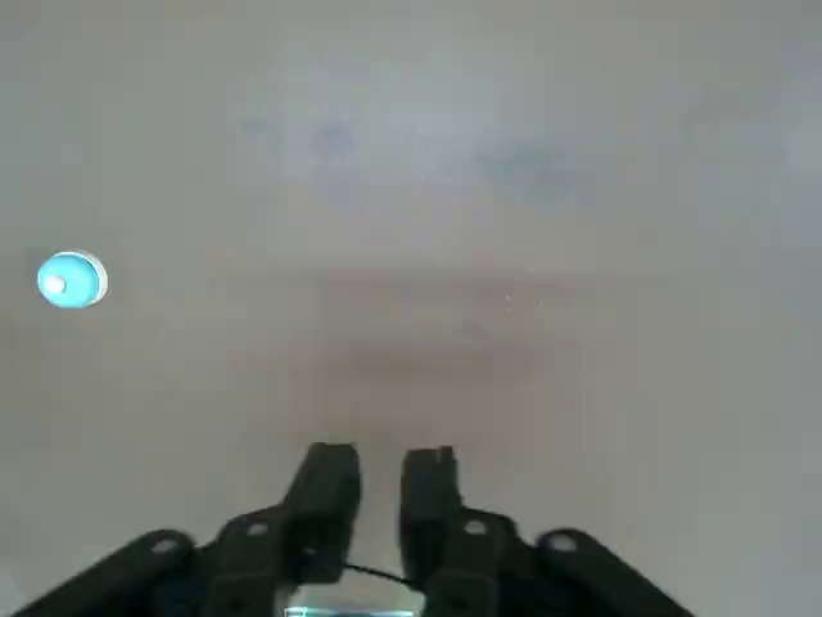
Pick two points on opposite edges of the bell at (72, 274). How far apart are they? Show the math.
Physical span ~ 6.1 cm
Edge pixels: (72, 251), (72, 307)
Apparent span = 307 - 251 = 56 px
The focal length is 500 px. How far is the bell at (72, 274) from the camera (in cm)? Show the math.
Distance from the camera = focal length * physical span / apparent span = 500 * 6.1 / 56 = 54.5 cm
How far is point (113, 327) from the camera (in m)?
0.574
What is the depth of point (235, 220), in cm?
54.7
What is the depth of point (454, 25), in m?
0.504
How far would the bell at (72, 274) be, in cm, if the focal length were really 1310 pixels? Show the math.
Distance from the camera = focal length * physical span / apparent span = 1310 * 6.1 / 56 = 142.7 cm
